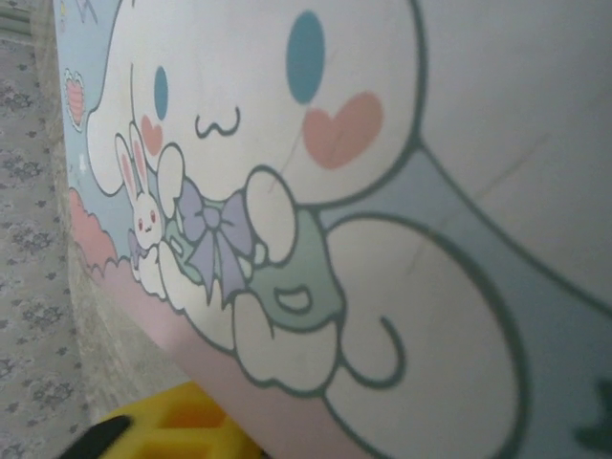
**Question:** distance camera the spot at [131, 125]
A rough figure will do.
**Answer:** Around 8 cm.

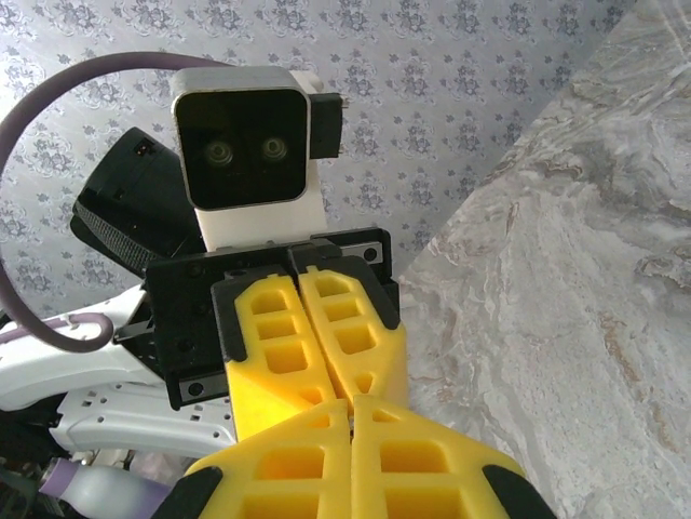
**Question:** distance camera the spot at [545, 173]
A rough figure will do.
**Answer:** Around 53 cm.

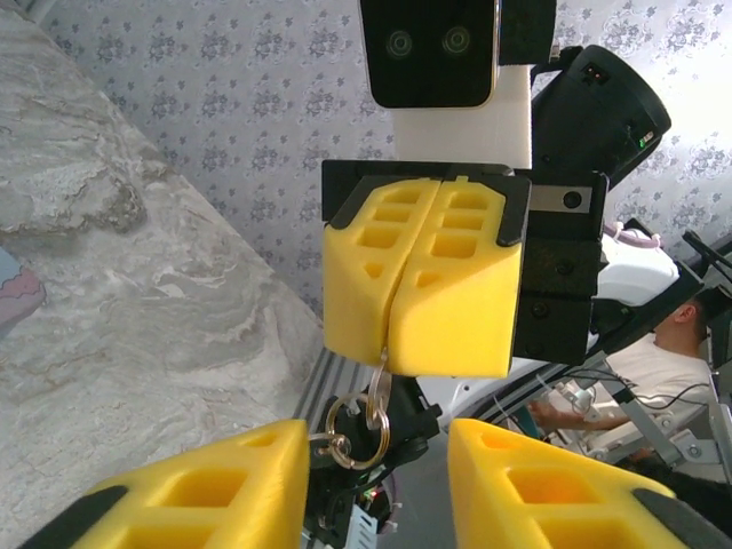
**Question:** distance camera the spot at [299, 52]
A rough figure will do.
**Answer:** Around 67 cm.

